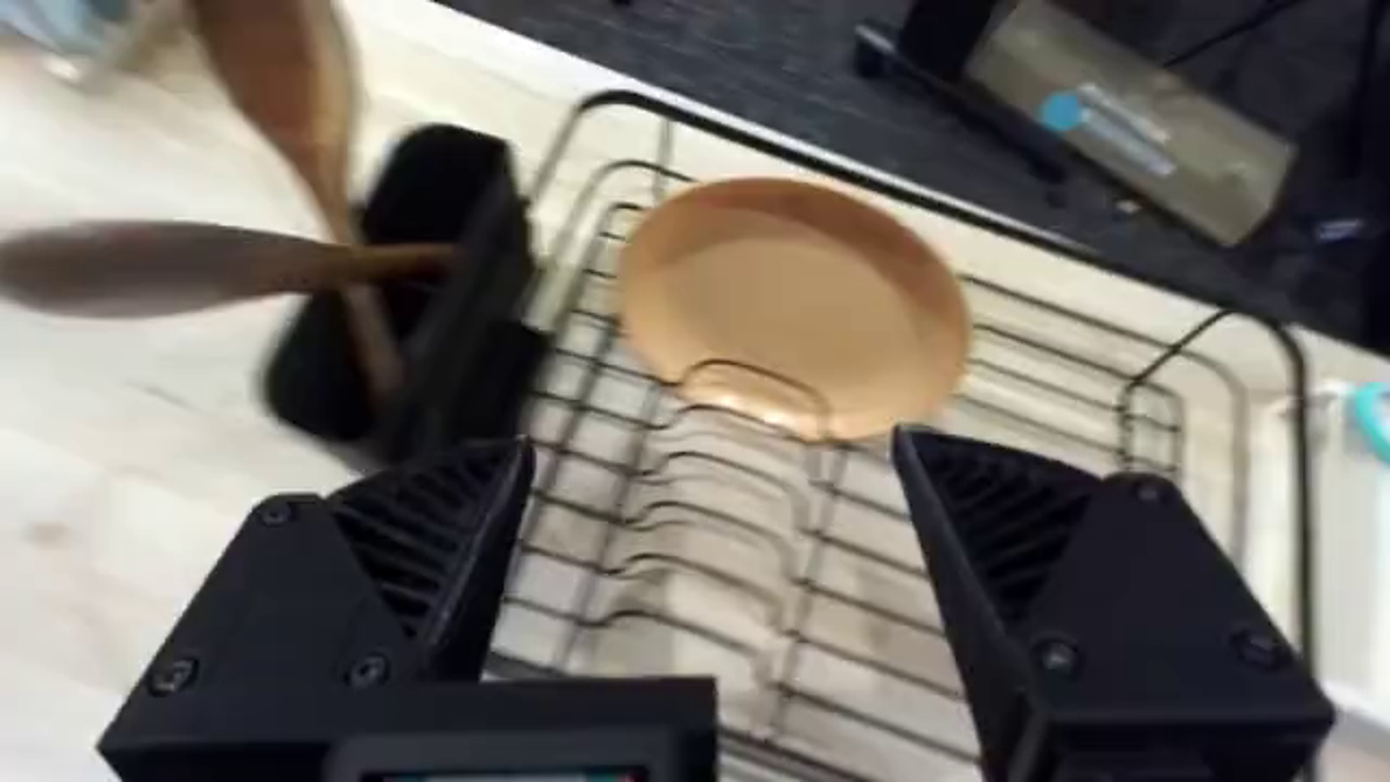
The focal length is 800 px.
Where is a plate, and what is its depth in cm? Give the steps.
Pixel: (793, 305)
Edge pixels: (621, 248), (965, 362)
Size in pixels = sqrt((965 - 621)^2 + (362 - 248)^2) = 362 px
True size: about 17.4 cm
Depth = focal length * true size / size in pixels = 800 * 17.4 / 362 = 38.5 cm
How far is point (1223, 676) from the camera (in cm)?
11.2
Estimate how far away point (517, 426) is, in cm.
41.2
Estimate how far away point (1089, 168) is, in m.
1.678
